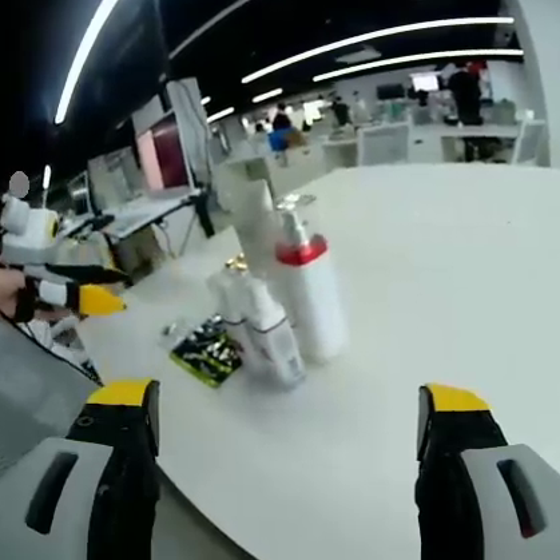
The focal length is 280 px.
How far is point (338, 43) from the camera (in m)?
3.844
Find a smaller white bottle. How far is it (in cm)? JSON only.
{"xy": [271, 333], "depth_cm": 21.9}
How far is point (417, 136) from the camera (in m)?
2.010
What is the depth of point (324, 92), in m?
4.511
